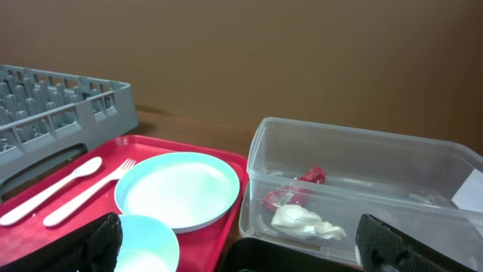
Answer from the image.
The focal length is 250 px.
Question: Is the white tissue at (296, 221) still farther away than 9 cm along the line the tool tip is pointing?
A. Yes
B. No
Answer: A

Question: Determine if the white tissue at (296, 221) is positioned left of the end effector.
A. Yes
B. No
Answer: B

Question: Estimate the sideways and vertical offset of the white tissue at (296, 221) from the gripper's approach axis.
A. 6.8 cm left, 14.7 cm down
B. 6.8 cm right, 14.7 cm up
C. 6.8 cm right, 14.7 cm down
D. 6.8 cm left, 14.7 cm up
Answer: C

